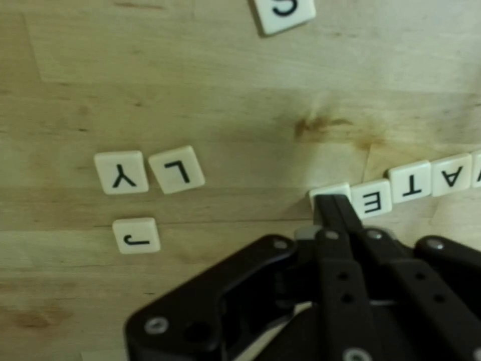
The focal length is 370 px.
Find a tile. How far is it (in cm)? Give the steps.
Pixel: (174, 164)
Edges: (155, 176), (199, 164)
Size in pixels = sqrt((199 - 155)^2 + (176 - 164)^2) = 46 px
Actual size ≈ 1.9 cm
Distance from the camera = focal length * actual size / size in pixels = 370 * 1.9 / 46 = 15.3 cm
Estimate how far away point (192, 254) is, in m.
0.187
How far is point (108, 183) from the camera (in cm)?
15.5
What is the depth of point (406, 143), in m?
0.163
